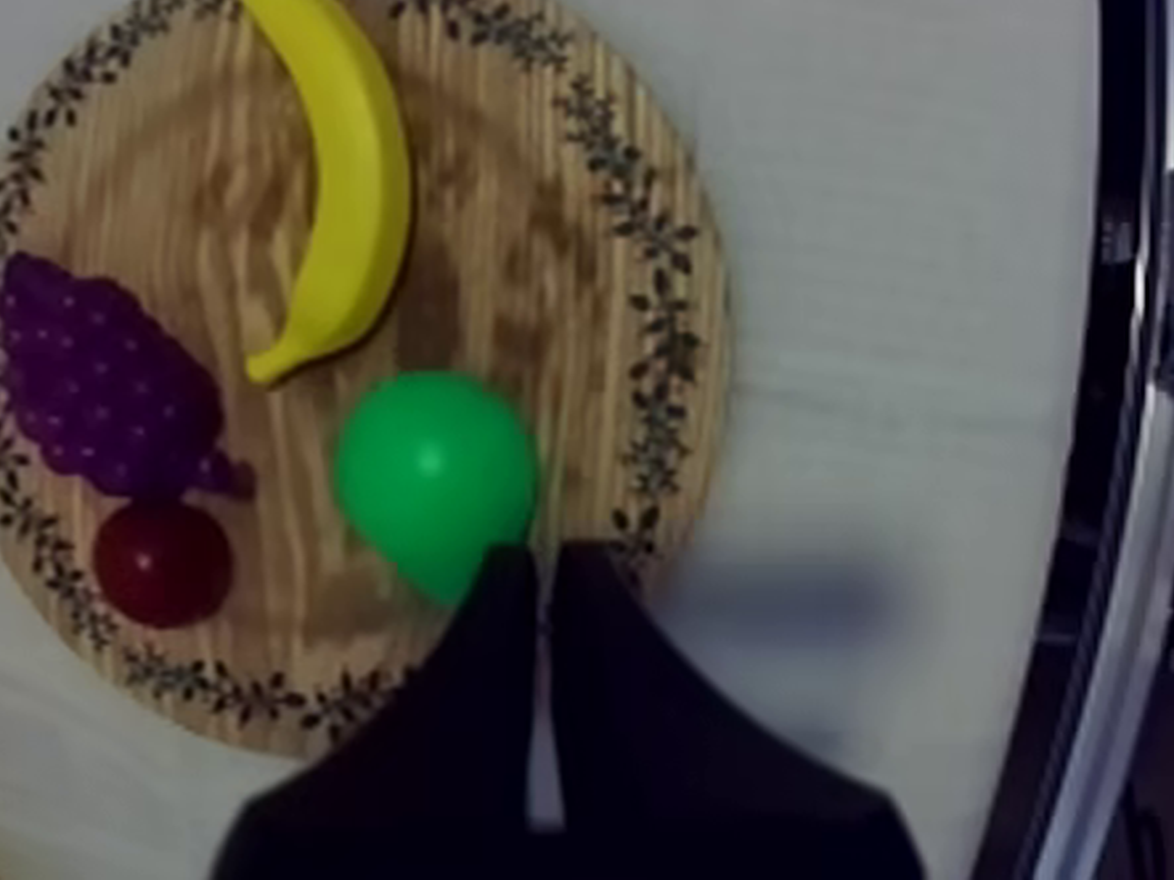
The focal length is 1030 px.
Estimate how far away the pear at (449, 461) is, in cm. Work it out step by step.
Real size ≈ 6.7 cm
Endpoints: (366, 542), (509, 404)
Size in the image = √((509 - 366)² + (542 - 404)²) = 199 px
Distance = focal length × real size / size in the image = 1030 × 6.7 / 199 = 34.7 cm
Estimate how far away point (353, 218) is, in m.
0.366
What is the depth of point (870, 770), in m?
0.370
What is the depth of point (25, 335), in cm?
36.4
